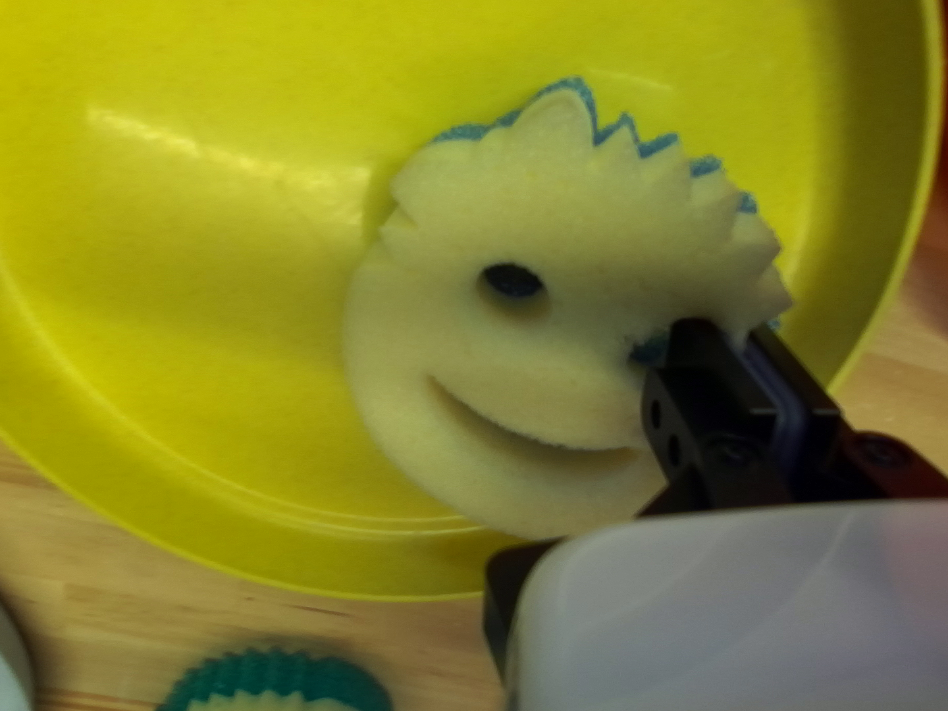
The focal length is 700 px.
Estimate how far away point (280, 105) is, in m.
0.17
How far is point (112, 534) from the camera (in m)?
0.25
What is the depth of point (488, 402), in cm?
16.6
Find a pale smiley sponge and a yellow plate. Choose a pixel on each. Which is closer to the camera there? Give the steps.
Pale smiley sponge: pixel (553, 212), depth: about 14.0 cm
Yellow plate: pixel (131, 317), depth: about 20.1 cm
Compare the depths: 14.0 < 20.1
Answer: pale smiley sponge
